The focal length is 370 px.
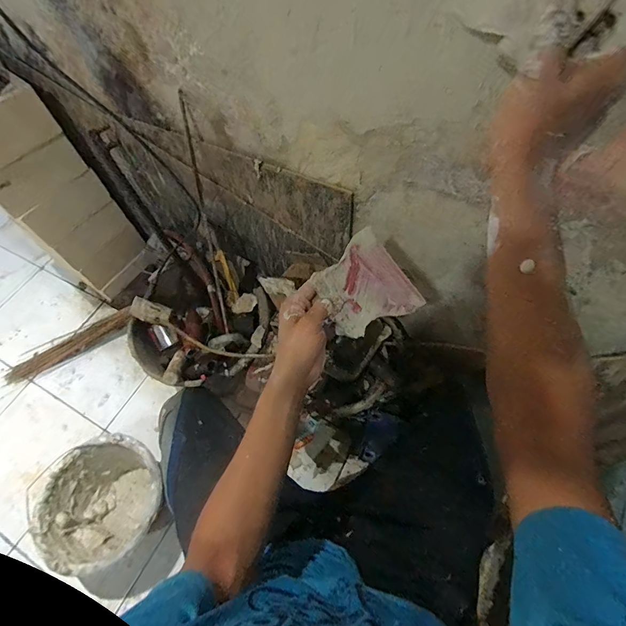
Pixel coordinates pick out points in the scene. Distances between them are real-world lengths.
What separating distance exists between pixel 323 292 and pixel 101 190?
0.783m

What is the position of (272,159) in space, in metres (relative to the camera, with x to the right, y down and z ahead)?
(-0.069, -0.263, 0.626)

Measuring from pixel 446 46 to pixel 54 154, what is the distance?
2.734 feet

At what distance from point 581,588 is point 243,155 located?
69.1 centimetres

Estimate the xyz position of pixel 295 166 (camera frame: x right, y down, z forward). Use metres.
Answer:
(-0.030, -0.244, 0.611)

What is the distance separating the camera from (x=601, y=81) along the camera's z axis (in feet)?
0.877

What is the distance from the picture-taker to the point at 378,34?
0.402m

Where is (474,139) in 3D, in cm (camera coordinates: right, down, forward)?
(19.1, -20.7, 43.5)

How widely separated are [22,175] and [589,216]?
40.85 inches

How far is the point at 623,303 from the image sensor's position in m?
0.533

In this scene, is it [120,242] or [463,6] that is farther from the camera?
[120,242]

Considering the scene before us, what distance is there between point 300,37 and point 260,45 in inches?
2.51

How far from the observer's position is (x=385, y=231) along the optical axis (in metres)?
0.645

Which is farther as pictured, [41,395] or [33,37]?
[41,395]

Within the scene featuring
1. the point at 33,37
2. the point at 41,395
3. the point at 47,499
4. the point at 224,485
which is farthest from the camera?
the point at 41,395

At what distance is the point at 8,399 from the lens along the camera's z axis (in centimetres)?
105.0

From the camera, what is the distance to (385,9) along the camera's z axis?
0.382m

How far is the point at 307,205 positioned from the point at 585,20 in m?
0.444

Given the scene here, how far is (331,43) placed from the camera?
434mm

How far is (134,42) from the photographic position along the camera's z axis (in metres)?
0.579

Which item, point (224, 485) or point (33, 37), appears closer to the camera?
point (224, 485)

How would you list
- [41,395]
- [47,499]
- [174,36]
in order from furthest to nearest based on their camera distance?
[41,395] > [47,499] > [174,36]

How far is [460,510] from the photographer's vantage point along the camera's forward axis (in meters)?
0.549
